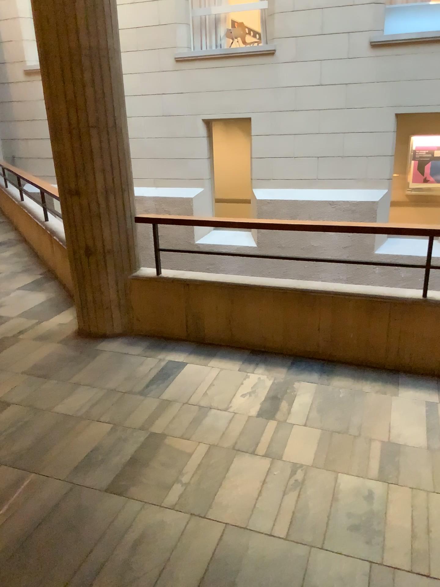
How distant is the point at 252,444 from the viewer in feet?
8.13

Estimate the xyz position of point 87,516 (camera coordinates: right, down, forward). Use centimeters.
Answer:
(-56, 97, 206)

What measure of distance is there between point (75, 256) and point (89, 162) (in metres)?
0.67

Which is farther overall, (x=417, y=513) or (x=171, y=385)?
(x=171, y=385)

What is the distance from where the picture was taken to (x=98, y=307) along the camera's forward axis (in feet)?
12.1

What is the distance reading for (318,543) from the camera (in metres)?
1.90

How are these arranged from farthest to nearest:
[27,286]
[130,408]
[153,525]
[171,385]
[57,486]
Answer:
[27,286]
[171,385]
[130,408]
[57,486]
[153,525]

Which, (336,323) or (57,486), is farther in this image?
(336,323)

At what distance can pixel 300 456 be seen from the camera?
2.38 metres

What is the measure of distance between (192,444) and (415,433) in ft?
3.75

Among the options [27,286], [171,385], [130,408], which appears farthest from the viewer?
[27,286]

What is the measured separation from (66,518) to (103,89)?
102 inches

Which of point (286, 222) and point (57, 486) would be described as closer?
point (57, 486)

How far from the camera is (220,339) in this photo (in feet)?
11.6

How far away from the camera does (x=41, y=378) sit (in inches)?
125

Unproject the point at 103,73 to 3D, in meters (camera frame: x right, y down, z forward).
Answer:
(-0.77, -1.41, 3.21)

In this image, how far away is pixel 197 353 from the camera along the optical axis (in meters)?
3.47

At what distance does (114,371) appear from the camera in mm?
3234

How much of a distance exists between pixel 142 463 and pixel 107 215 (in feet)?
5.96

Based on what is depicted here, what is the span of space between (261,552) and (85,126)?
2702 millimetres

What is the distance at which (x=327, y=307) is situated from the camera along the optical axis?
3225 millimetres

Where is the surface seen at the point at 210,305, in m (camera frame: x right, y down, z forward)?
(-0.06, 0.13, 3.52)

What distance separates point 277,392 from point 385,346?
0.79 metres
